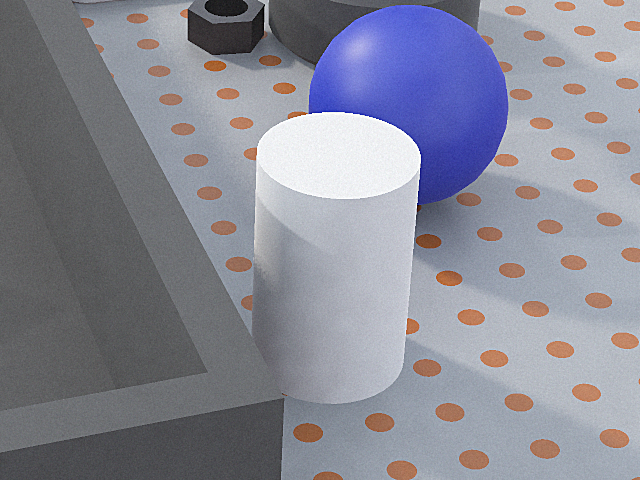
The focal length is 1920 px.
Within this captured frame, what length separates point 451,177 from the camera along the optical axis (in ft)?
2.01

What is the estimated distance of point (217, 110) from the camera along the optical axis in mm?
688

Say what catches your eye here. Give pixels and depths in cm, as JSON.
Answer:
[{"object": "nut", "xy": [226, 25], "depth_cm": 71.6}]

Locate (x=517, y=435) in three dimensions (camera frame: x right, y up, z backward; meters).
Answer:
(0.056, -0.056, -0.546)

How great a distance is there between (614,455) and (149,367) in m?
0.14

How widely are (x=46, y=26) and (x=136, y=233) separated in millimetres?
112

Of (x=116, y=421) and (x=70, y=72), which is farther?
(x=70, y=72)

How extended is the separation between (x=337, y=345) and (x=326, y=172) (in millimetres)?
51

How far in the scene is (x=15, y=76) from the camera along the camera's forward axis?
62.8 cm

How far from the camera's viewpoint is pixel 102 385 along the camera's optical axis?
21.71 inches

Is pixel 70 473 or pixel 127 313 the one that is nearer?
pixel 70 473

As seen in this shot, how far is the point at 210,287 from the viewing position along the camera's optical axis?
471 mm

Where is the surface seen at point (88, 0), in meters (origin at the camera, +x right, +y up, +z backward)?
(-0.090, 0.094, -0.749)

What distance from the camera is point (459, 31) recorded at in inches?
24.14

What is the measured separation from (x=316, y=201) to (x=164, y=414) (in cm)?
10.5

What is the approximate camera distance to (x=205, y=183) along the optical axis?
25.52 inches

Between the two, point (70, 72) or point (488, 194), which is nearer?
point (70, 72)

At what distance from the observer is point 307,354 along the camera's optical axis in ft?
1.79
